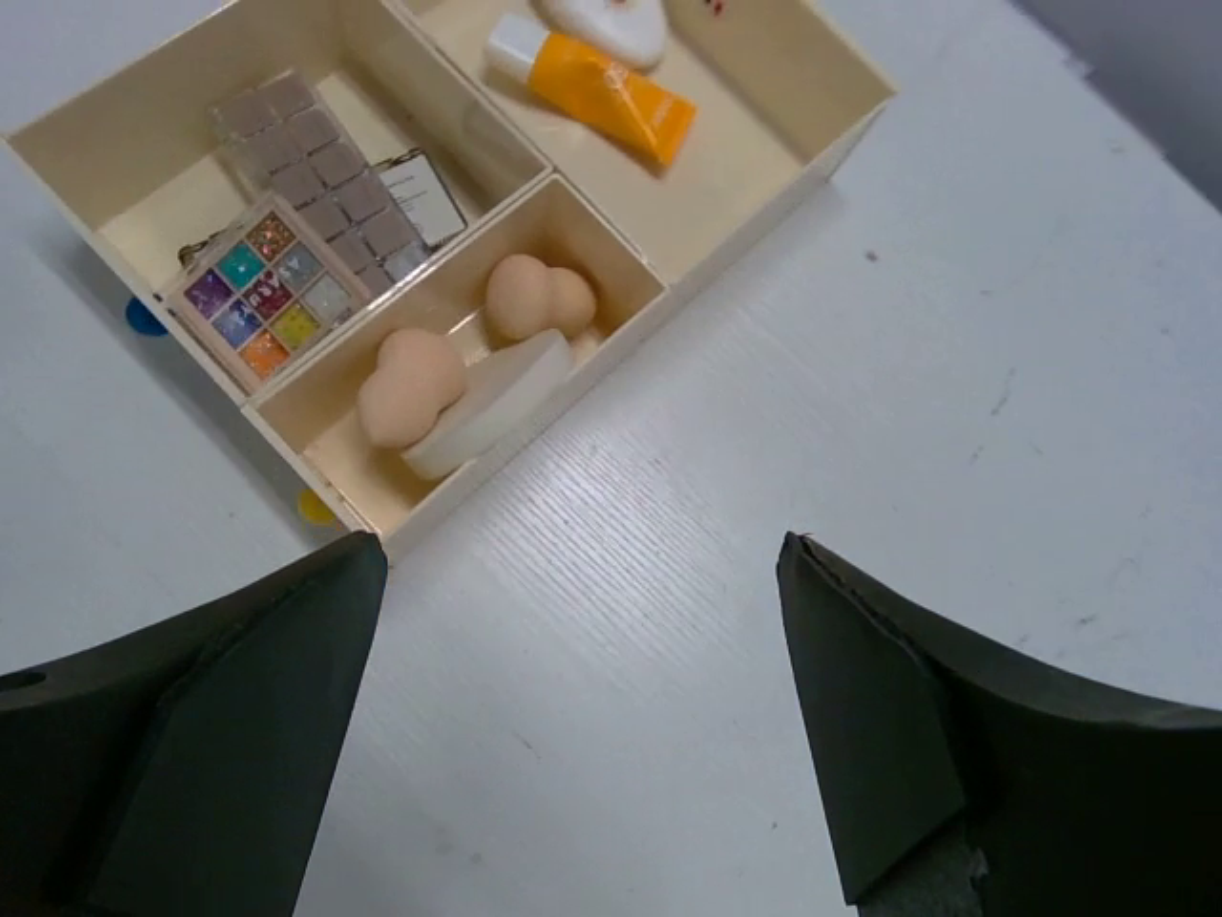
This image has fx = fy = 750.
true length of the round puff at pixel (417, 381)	0.053 m
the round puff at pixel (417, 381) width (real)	0.031 m
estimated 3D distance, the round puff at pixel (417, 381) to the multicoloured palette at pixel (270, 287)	0.091 m
